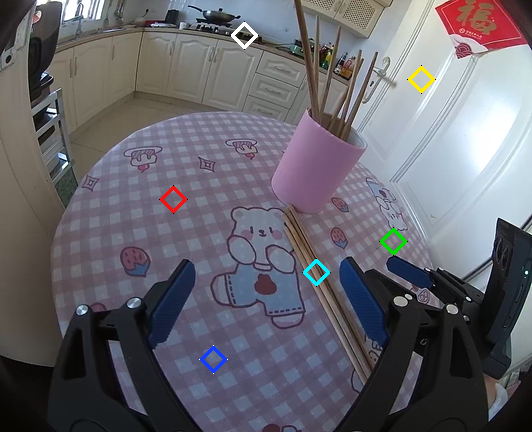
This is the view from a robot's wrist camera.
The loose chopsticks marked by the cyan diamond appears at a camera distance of 0.194 m.
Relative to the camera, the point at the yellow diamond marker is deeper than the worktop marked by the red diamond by 0.234 m.
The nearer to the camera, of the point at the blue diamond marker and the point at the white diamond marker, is the point at the blue diamond marker.
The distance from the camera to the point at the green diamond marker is 0.290 m.
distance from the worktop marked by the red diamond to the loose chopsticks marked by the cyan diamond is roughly 0.166 m
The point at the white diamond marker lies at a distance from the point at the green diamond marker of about 1.961 m.
